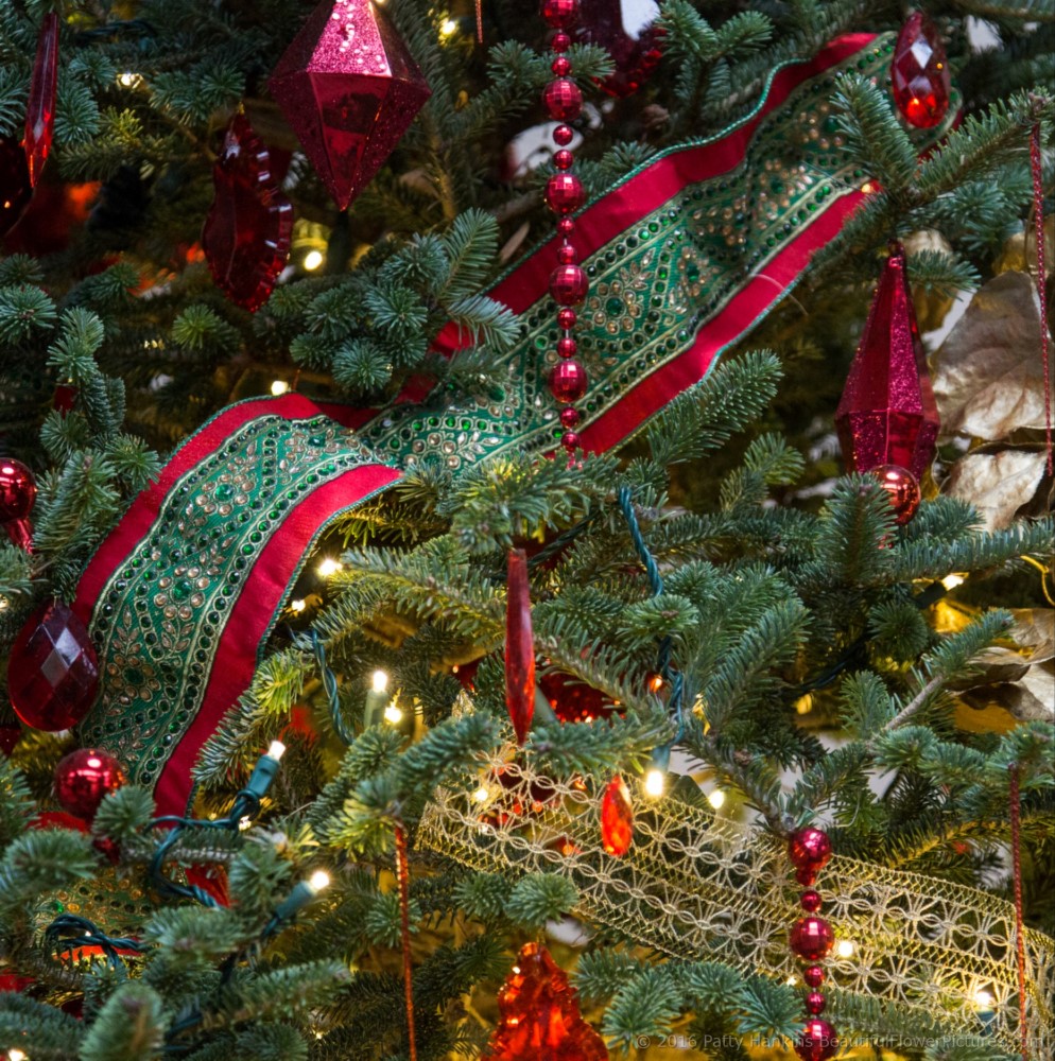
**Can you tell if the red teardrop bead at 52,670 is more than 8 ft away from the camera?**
No

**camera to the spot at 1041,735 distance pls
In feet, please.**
The depth is 3.7 ft.

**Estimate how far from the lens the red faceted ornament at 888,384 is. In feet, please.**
4.4 ft, roughly.

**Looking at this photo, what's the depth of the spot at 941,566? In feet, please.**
The spot at 941,566 sits about 4.1 ft away.

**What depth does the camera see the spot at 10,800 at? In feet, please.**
The camera is 3.6 ft from the spot at 10,800.

